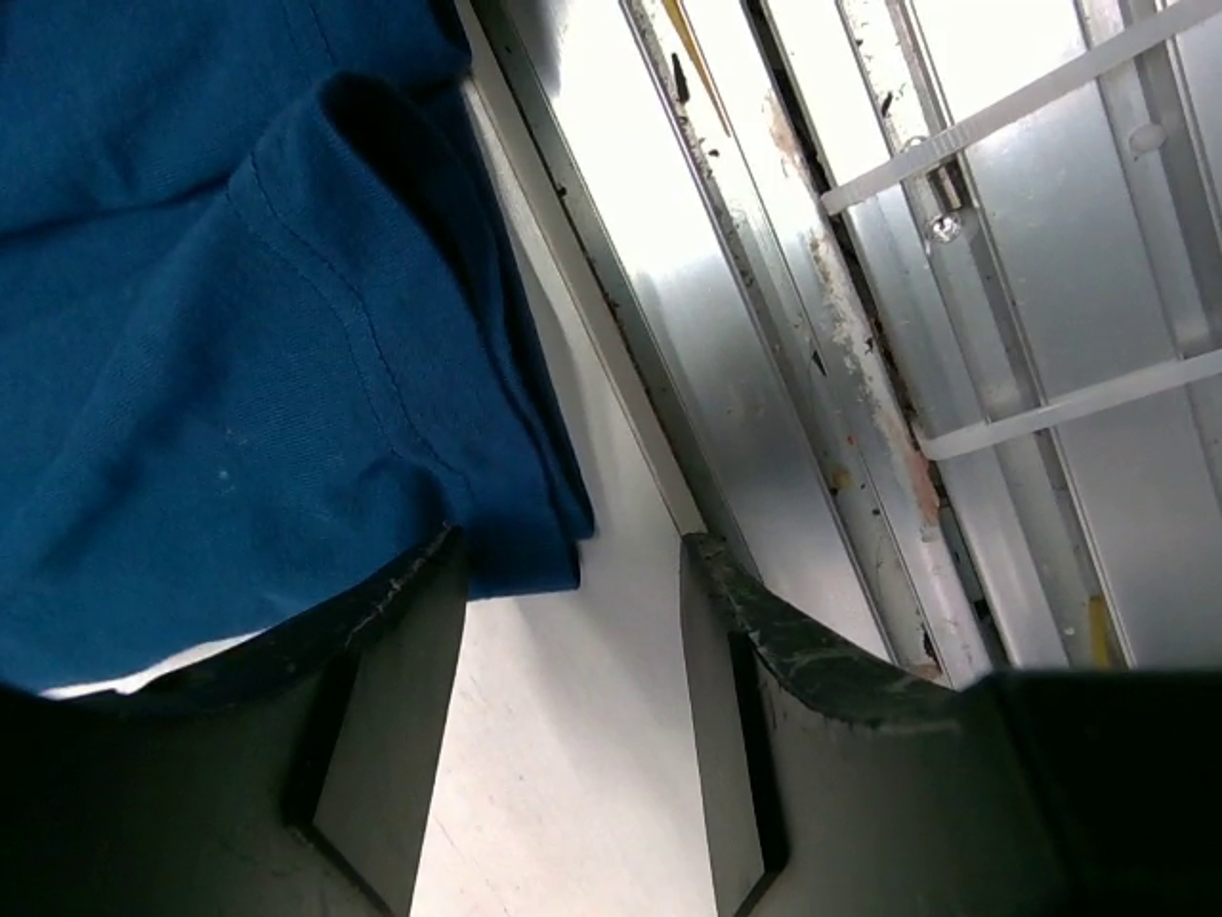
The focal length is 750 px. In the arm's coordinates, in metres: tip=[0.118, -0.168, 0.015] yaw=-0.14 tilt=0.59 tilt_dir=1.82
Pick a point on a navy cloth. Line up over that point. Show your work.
Navy cloth: pixel (273, 371)
Going straight down, the gripper lands at: (573, 544)
Offset right in the image ≈ -0.060 m
Offset up in the image ≈ 0.034 m
Image right, in the arm's axes = (cos(yaw), sin(yaw)) = (cos(-0.14), sin(-0.14)) = (0.990, -0.140)
Image up, in the arm's axes = (-sin(yaw), cos(yaw)) = (0.140, 0.990)
Move = offset right × image right + offset up × image up = -0.060 × (0.990, -0.140) + 0.034 × (0.140, 0.990) = (-0.055, 0.042) m
Target = tip + move = (0.118, -0.168) + (-0.055, 0.042) = (0.063, -0.126) m
Distance to move = √((-0.055)² + 0.042²) = 0.069 m
Lined up already (within 0.02 m)? 0.069 ≥ 0.02, so no
